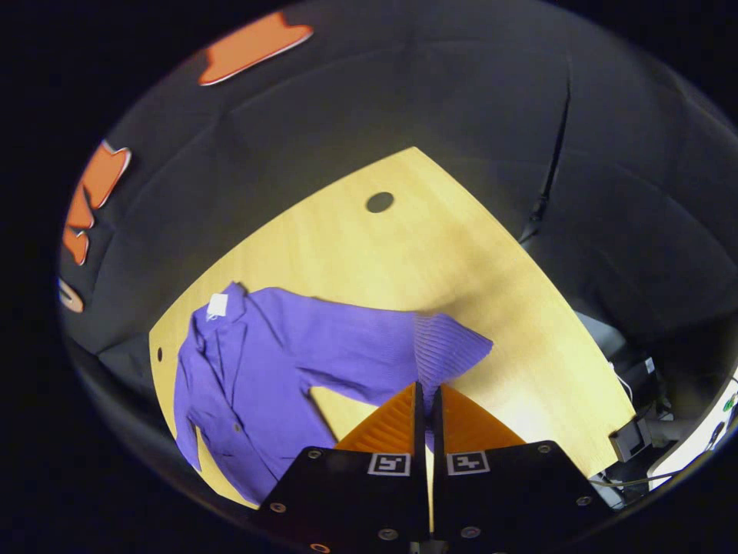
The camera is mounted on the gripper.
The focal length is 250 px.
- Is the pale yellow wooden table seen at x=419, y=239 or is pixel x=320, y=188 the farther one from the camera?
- pixel x=320, y=188
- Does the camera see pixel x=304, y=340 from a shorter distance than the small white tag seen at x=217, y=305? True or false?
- true
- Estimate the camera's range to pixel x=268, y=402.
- 0.332 metres
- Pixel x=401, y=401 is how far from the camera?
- 0.116 metres
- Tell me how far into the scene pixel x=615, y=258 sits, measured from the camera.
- 0.470 metres
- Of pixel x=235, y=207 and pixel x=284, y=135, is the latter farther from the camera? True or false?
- false
